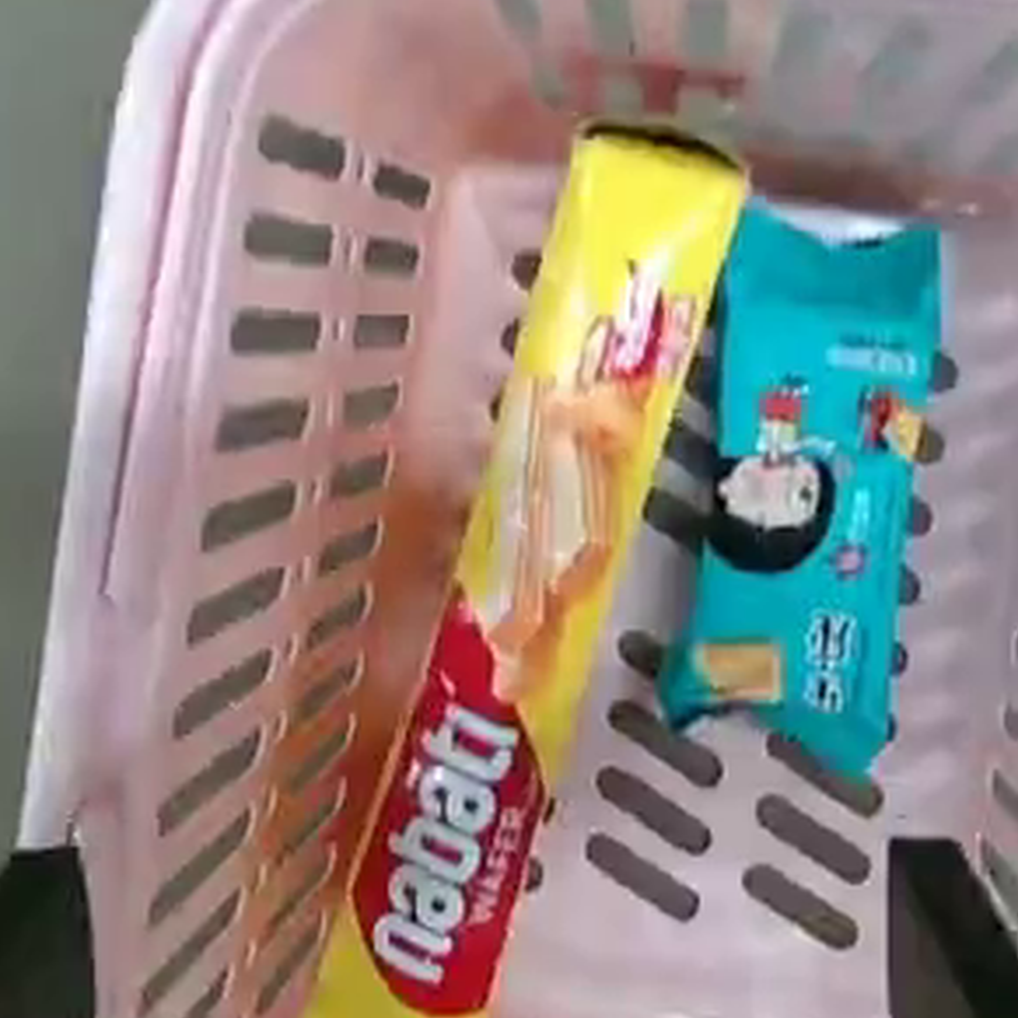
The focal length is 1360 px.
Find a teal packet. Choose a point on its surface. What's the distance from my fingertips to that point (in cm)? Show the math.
Where the fingertips would meet: pixel (500, 851), depth ≈ 15.6 cm
Teal packet: pixel (830, 327), depth ≈ 30.9 cm
Ahead = object depth − fingertip depth = 30.9 − 15.6 = 15.3 cm
Right of the fingertips ≈ 6.7 cm
Down from the fingertips ≈ -6.6 cm
Total distance = √(ahead² + right² + down²) = √(15.3² + 6.7² + (-6.6)²) = 18.0 cm
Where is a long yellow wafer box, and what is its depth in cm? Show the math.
Pixel: (652, 204)
Edges: (449, 603), (593, 648)
Size in pixels = √((593 − 449)² + (648 − 603)²) = 151 px
True size ≈ 2.9 cm
Distance from the camera = focal length × true size ÷ size in pixels = 1360 × 2.9 ÷ 151 = 26.1 cm
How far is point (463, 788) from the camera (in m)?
0.255
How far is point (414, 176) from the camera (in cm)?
31.5
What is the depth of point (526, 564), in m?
0.253
